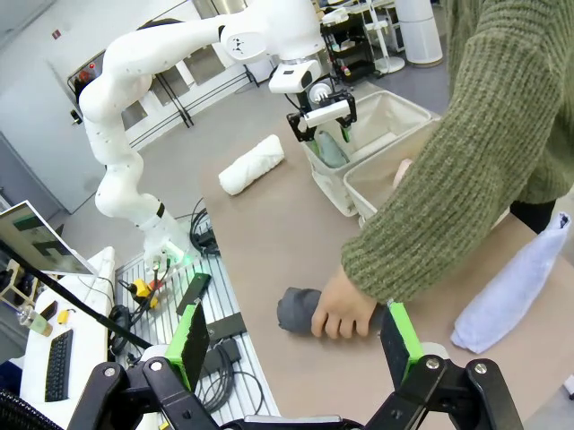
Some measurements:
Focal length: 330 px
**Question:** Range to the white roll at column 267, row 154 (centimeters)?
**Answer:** 94.8 cm from the camera.

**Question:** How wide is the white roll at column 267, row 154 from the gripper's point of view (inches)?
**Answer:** Best guess: 3.3 in.

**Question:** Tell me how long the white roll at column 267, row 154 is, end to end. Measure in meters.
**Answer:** around 0.213 m

